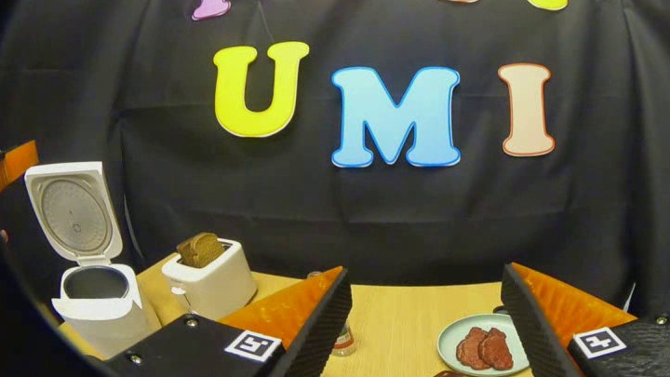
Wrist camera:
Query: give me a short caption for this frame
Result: A gripper's view of a table with a toaster, an open rice cooker and a plate of meat, in front of a black curtain with colorful letters.
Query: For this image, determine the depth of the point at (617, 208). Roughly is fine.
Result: ~24 inches.
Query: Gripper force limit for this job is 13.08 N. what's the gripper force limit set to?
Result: It's set to 13.08 N.
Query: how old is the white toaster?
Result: Can't tell its age from a photo.
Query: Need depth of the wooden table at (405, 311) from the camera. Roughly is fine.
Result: ~25 inches.
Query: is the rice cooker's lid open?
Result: Yes, it's open.
